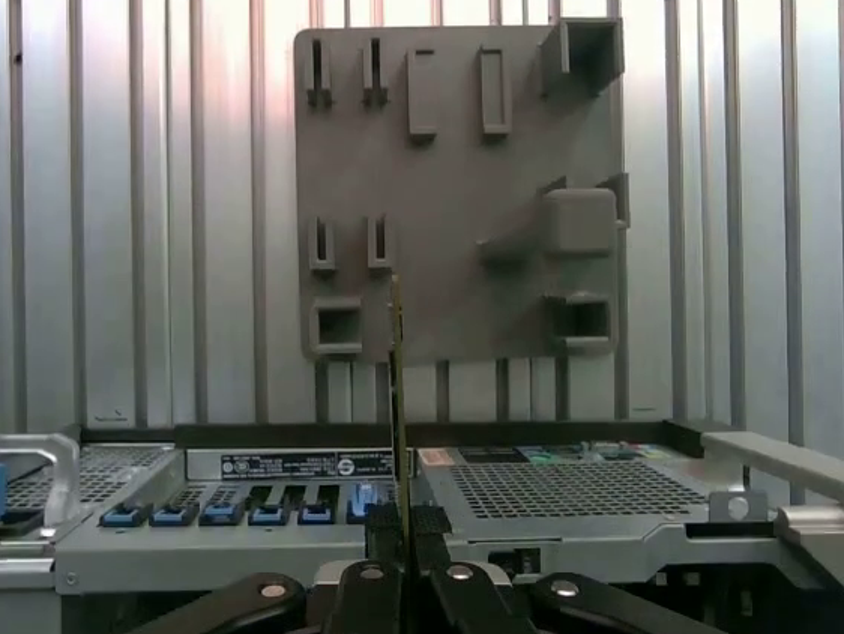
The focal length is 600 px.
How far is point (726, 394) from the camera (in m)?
0.39
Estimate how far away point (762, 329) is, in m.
0.40
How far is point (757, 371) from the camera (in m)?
0.40
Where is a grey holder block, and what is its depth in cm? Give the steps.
Position in the image: (583, 48)
Endpoints: (539, 58), (622, 55)
Span in the image = sqrt((622 - 539)**2 + (58 - 55)**2) = 83 px
True span ~ 4.9 cm
Depth = focal length * true span / span in the image = 600 * 4.9 / 83 = 35.4 cm
